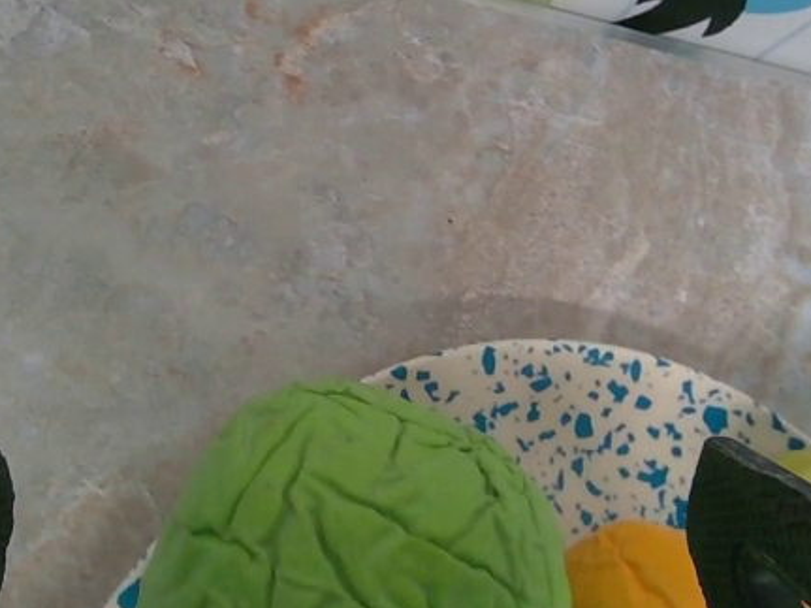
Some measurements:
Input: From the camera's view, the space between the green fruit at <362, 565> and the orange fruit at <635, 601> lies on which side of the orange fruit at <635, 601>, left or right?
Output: left
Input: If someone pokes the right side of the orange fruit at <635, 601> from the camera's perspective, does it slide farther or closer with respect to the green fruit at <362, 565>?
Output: closer
